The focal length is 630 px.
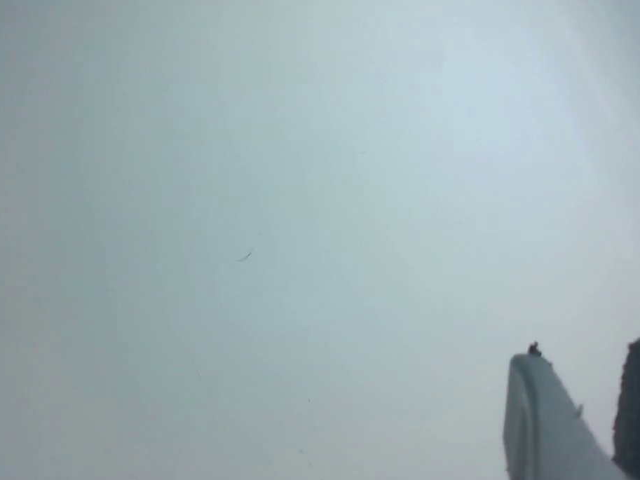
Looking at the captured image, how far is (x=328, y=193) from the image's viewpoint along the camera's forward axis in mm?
446

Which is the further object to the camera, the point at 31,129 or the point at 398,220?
the point at 398,220

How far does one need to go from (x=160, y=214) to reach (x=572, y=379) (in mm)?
310

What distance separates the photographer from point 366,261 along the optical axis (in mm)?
440

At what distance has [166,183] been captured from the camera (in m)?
0.421

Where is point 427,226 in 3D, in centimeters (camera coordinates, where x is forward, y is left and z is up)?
(45.7, -7.7, 1.0)

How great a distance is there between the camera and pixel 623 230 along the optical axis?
1.617ft

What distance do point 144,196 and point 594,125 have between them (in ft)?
1.159

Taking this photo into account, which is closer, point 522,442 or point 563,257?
point 522,442

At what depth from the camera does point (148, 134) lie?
42.6 cm

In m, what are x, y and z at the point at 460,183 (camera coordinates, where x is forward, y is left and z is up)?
(0.472, -0.105, 0.042)

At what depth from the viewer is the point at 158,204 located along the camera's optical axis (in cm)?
41.7

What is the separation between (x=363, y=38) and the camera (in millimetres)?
482

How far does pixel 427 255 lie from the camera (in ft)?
1.482

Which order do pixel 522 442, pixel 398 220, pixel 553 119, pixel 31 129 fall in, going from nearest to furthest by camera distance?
pixel 522 442 < pixel 31 129 < pixel 398 220 < pixel 553 119

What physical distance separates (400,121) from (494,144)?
7.6 centimetres

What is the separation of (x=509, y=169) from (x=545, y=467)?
430 mm

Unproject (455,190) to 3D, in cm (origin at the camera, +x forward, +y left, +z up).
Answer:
(46.9, -10.1, 3.6)

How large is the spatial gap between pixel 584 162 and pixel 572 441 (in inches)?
18.06

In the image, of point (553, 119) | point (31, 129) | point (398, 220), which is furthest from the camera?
point (553, 119)

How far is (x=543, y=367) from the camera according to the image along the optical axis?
0.102 metres

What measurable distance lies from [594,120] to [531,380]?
469 millimetres

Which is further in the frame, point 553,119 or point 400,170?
point 553,119
